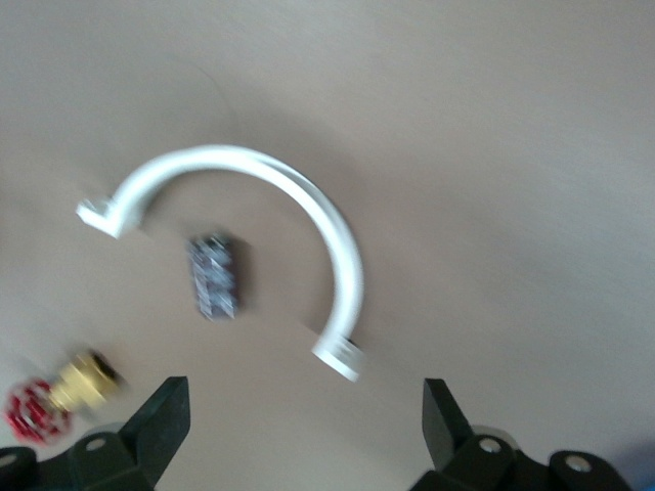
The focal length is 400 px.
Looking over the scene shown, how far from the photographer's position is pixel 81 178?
26.0cm

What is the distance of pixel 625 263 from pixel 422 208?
0.12 m

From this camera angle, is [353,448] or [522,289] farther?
[353,448]

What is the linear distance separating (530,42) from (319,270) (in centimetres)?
16.6

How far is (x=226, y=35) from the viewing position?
212 millimetres

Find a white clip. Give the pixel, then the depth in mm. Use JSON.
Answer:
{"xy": [307, 204], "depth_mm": 216}

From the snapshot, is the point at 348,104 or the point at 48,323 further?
the point at 48,323

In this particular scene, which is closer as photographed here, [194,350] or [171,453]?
[171,453]

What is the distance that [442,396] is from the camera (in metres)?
0.13

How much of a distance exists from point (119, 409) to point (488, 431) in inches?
11.72

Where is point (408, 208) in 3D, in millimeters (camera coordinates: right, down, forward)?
(45, -24, 229)

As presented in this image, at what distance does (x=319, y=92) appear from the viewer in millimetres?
214

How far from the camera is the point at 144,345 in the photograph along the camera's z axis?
304 mm

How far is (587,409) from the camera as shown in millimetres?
258

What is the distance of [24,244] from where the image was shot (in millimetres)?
289

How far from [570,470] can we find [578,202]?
0.16m

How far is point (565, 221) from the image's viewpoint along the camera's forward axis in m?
0.22

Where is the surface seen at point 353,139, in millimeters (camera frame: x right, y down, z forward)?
(13, -61, 220)
